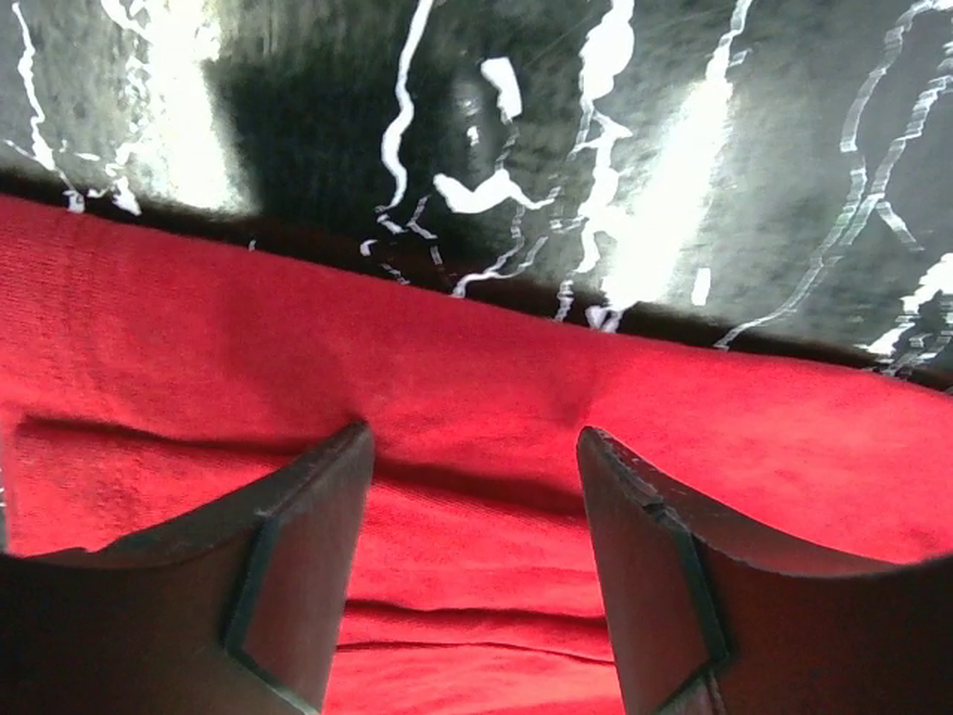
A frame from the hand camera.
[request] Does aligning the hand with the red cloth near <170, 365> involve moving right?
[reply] no
